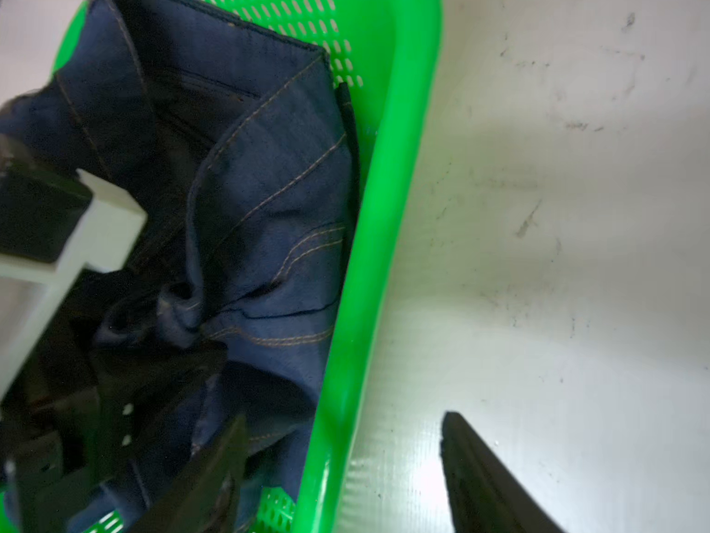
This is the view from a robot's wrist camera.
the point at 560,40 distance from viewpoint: 173 millimeters
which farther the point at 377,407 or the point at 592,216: the point at 377,407
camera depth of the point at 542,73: 176 millimeters
